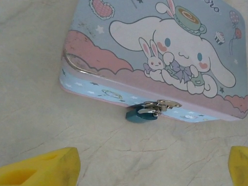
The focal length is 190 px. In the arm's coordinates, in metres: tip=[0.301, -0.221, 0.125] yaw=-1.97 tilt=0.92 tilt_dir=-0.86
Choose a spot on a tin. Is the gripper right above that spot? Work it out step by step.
Tin: at (160, 39)
Spot straight below the gripper: (96, 155)
Offset right in the picture ≈ 0.023 m
Offset up in the picture ≈ 0.087 m
Picture right, in the arm's axes = (cos(yaw), sin(yaw)) = (cos(-1.97), sin(-1.97)) = (-0.389, -0.921)
Picture up, in the arm's axes = (-sin(yaw), cos(yaw)) = (0.921, -0.389)
Move = offset right × picture right + offset up × picture up = 0.023 × (-0.389, -0.921) + 0.087 × (0.921, -0.389) = (0.071, -0.055) m
Goal = tip + move = (0.301, -0.221) + (0.071, -0.055) = (0.372, -0.276) m
Length of the move = √(0.071² + (-0.055)²) = 0.090 m
Lined up (within 0.02 m)? 0.090 ≥ 0.02, so no
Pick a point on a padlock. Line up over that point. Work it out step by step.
Padlock: at (141, 113)
Spot straight below the gripper: (96, 155)
Offset right in the picture ≈ 0.031 m
Offset up in the picture ≈ 0.036 m
Picture right, in the arm's axes = (cos(yaw), sin(yaw)) = (cos(-1.97), sin(-1.97)) = (-0.389, -0.921)
Picture up, in the arm's axes = (-sin(yaw), cos(yaw)) = (0.921, -0.389)
Move = offset right × picture right + offset up × picture up = 0.031 × (-0.389, -0.921) + 0.036 × (0.921, -0.389) = (0.021, -0.043) m
Goal = tip + move = (0.301, -0.221) + (0.021, -0.043) = (0.322, -0.264) m
Length of the move = √(0.021² + (-0.043)²) = 0.048 m
Lined up before moving (within 0.02 m)? 0.048 ≥ 0.02, so no
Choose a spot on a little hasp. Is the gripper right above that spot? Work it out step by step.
Little hasp: at (160, 105)
Spot straight below the gripper: (96, 155)
Offset right in the picture ≈ 0.038 m
Offset up in the picture ≈ 0.040 m
Picture right, in the arm's axes = (cos(yaw), sin(yaw)) = (cos(-1.97), sin(-1.97)) = (-0.389, -0.921)
Picture up, in the arm's axes = (-sin(yaw), cos(yaw)) = (0.921, -0.389)
Move = offset right × picture right + offset up × picture up = 0.038 × (-0.389, -0.921) + 0.040 × (0.921, -0.389) = (0.022, -0.051) m
Goal = tip + move = (0.301, -0.221) + (0.022, -0.051) = (0.323, -0.272) m
Length of the move = √(0.022² + (-0.051)²) = 0.056 m
Lined up (within 0.02 m)? 0.056 ≥ 0.02, so no
